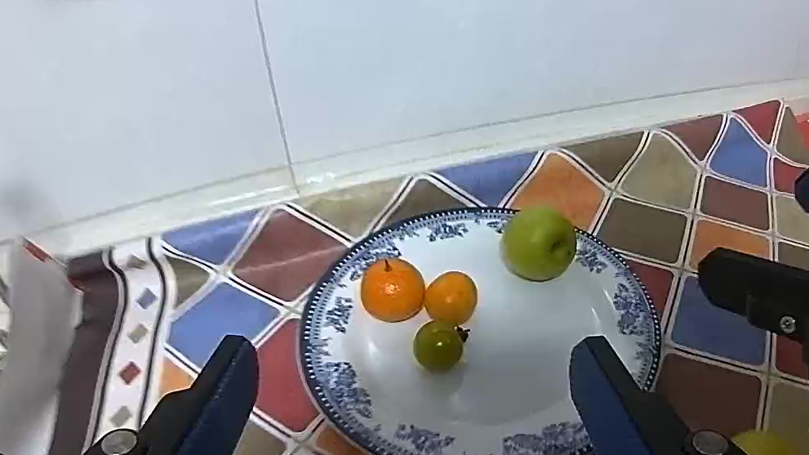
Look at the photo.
need width of the green apple @ <540, 240> Maybe 0.049 metres.
Need depth of the green apple @ <540, 240> from the camera. About 0.309 metres from the camera.
What's the spatial distance between the blue-rimmed white plate @ <499, 417> and the green apple @ <540, 240>? That's roughly 0.115 metres.
